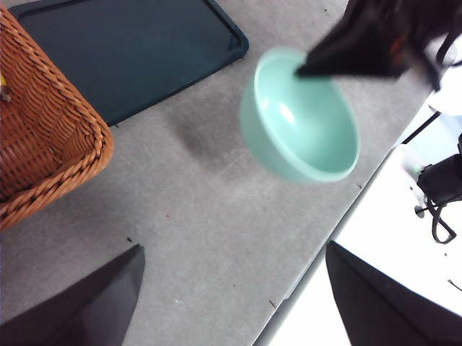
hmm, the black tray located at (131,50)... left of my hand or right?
Left
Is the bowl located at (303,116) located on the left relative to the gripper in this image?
No
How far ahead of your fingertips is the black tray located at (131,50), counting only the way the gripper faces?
311 millimeters
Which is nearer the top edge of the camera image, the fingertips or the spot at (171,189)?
The spot at (171,189)
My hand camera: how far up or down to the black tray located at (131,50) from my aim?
71 millimeters up
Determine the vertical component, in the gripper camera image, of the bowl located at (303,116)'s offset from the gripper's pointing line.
5 millimeters up
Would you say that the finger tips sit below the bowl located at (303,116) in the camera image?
Yes
